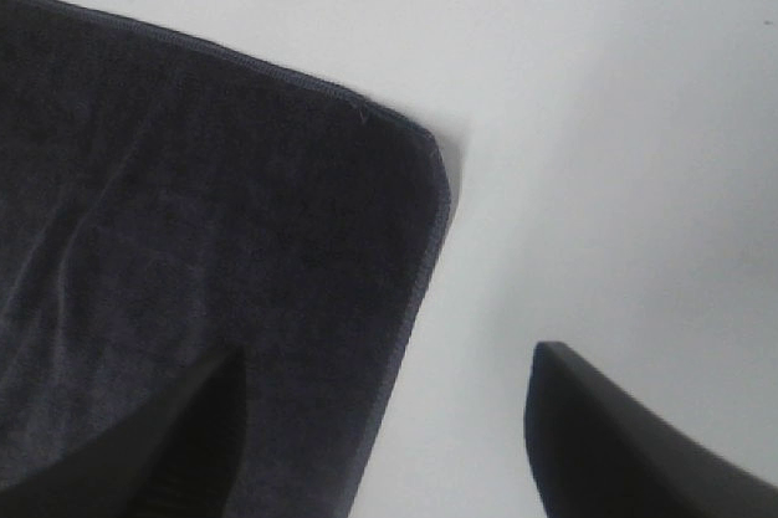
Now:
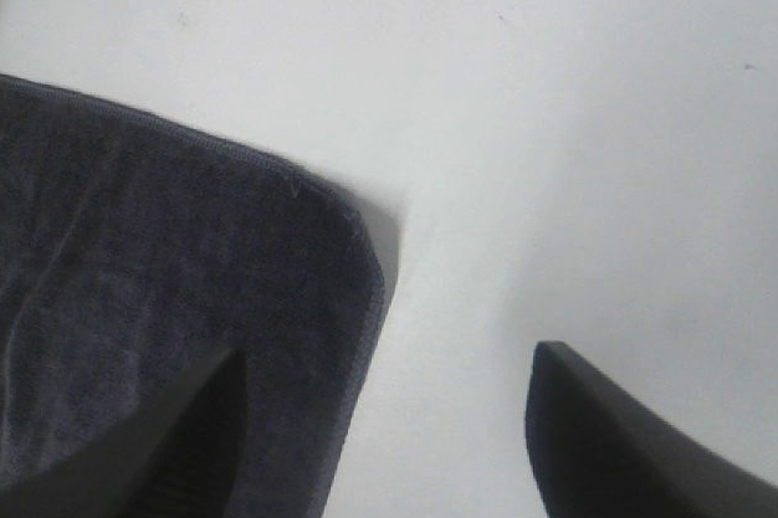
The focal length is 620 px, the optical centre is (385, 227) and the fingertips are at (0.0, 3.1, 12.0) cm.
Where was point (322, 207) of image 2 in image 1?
[390, 134]
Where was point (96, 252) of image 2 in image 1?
[158, 174]
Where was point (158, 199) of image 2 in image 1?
[224, 123]
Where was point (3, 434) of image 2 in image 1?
[57, 348]
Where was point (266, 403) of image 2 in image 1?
[334, 310]
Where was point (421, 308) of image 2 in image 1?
[483, 224]
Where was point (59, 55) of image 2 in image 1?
out of view
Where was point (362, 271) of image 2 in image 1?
[428, 191]
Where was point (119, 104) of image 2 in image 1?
[181, 33]
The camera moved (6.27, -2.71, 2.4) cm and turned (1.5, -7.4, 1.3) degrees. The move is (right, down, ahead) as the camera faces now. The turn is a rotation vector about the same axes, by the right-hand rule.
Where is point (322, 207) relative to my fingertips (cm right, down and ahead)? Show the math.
Same point in image 1: (390, 134)
Lens distortion: small
Without the rotation = (390, 134) rotated by (-1.5, 7.4, -1.3) degrees = (468, 149)
Shift in x = 468 - 322 = 146 px
Pixels from centre = 468 - 385 = 83 px
Depth = (focal length * move right - pixels from centre * move ahead) / shift = (620 * 6.27 - 83 * 2.4) / 146 = (3887.4 - 199.2) / 146 = 3688.2 / 146 = 25.3 cm
Right of the camera = (x - centre x) * depth / focal length = (322 - 385) * 25.3 / 620 = -2.6 cm
Down from the camera = (y - centre y) * depth / focal length = (207 - 227) * 25.3 / 620 = -0.8 cm
From the fingertips = (right, down, depth) - fingertips = (-2.6, -0.8, 25.3) - (0.0, 3.1, 12.0) = (-2.6, -3.9, 13.3) cm
Between the fingers? no
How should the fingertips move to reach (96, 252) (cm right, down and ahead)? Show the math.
Same point in image 1: (158, 174)
Lens distortion: small
Without the rotation = (158, 174) rotated by (-1.5, 7.4, -1.3) degrees = (245, 196)
Shift in x = 245 - 96 = 149 px
Pixels from centre = 245 - 385 = -140 px
Depth = (focal length * move right - pixels from centre * move ahead) / shift = (620 * 6.27 - (-140) * 2.4) / 149 = (3887.4 - (-336)) / 149 = 4223.4 / 149 = 28.3 cm
Right of the camera = (x - centre x) * depth / focal length = (96 - 385) * 28.3 / 620 = -13.2 cm
Down from the camera = (y - centre y) * depth / focal length = (252 - 227) * 28.3 / 620 = 1.1 cm
From the fingertips = (right, down, depth) - fingertips = (-13.2, 1.1, 28.3) - (0.0, 3.1, 12.0) = (-13.2, -2.0, 16.3) cm
Between the fingers? no
